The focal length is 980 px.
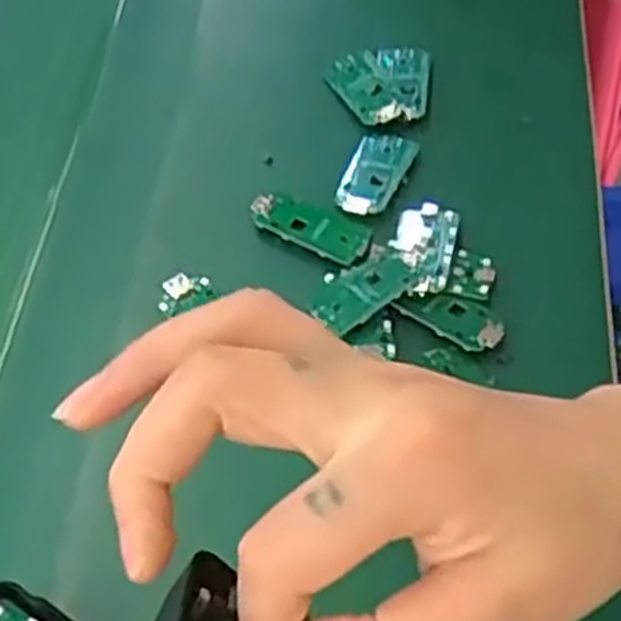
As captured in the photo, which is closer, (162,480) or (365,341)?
(162,480)

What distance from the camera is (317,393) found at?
0.739 feet

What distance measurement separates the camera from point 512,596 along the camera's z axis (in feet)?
0.720

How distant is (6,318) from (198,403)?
306 mm

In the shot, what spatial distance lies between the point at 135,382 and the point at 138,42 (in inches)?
17.14

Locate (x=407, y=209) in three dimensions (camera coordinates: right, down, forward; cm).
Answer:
(5.3, -5.5, 53.1)

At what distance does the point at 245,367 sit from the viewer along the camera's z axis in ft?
0.736

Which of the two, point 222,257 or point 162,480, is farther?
point 222,257

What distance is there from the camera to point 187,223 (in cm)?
53.4

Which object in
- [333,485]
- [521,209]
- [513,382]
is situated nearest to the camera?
[333,485]

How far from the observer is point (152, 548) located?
0.725ft

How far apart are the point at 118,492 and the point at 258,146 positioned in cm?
37.2

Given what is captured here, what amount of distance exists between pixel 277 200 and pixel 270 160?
0.116 ft

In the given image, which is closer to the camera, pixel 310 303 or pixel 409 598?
pixel 409 598

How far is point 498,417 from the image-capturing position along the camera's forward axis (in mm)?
231

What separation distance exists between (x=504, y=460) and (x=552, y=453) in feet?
0.061

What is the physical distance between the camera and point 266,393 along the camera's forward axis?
22.3 centimetres

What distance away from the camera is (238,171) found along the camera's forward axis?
1.840ft

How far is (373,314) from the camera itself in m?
0.485

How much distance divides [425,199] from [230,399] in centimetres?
33.0

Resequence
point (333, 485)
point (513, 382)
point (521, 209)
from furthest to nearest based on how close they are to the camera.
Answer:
point (521, 209), point (513, 382), point (333, 485)

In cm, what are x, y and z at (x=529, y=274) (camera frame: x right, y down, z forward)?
(11.5, -1.9, 50.5)

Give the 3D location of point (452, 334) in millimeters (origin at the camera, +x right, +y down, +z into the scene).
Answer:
(71, 12, 483)
